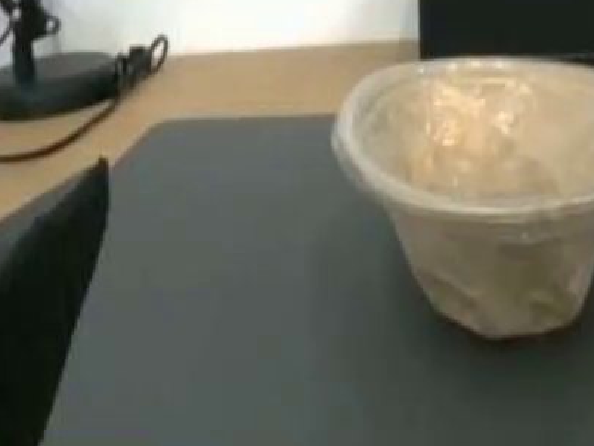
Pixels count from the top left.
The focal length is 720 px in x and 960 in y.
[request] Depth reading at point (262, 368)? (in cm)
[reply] 32.9
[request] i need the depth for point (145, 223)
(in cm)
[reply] 47.3
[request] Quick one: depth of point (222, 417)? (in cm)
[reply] 30.6
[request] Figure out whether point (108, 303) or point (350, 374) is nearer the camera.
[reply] point (350, 374)
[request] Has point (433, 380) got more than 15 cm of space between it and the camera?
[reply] Yes
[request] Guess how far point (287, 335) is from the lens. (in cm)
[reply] 34.7
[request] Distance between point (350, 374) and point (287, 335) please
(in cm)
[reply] 4.3
